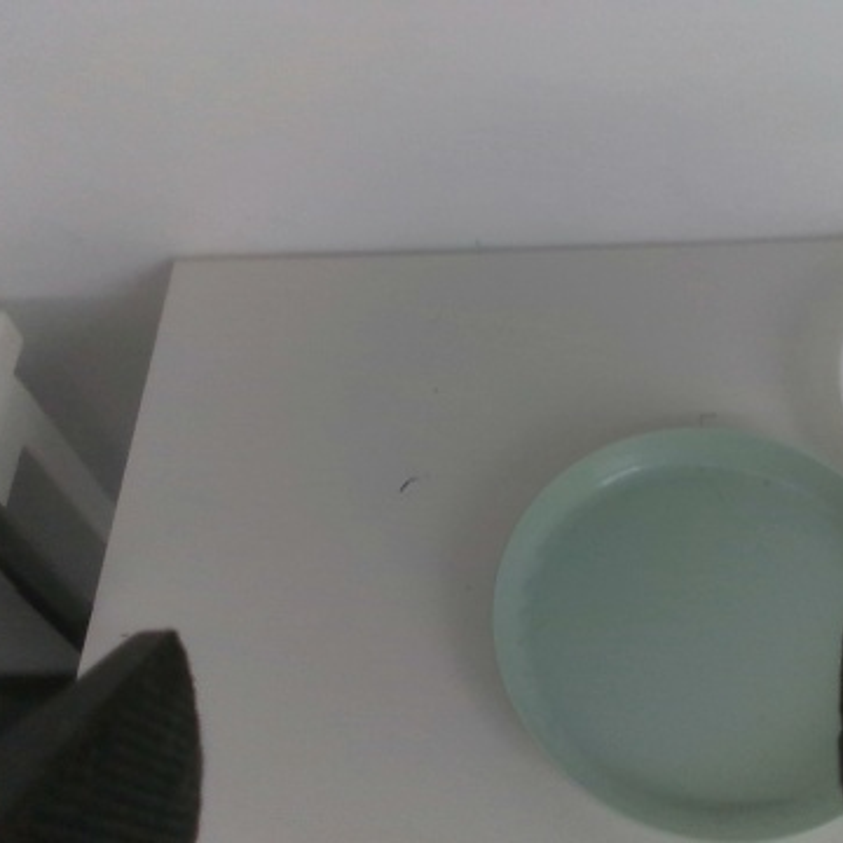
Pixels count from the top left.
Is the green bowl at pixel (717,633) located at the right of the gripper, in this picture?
yes
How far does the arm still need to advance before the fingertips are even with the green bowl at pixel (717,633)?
About 30.0 centimeters along the axis.
